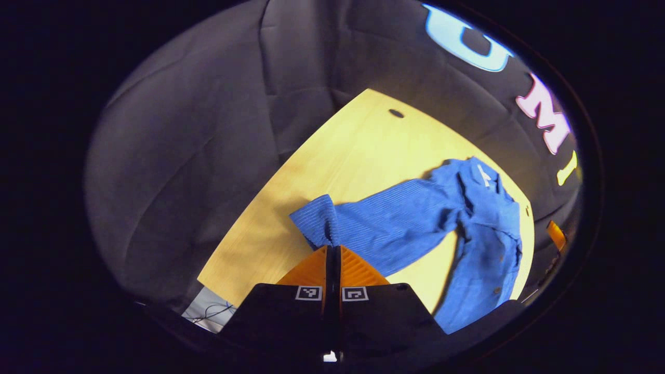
Between the surface at 346,219 and the surface at 347,290, what's closest to the camera?
The surface at 347,290
From this vantage point, how far off is the surface at 209,268 in m?
0.18 meters
Estimate the distance from the camera to the surface at 350,285. Answer in m.
0.08 meters
Is the surface at 446,111 in front of the surface at 297,173, as seen from the camera?
No
Give me the range from the camera to the surface at 216,258. Answer in m.
0.19 meters
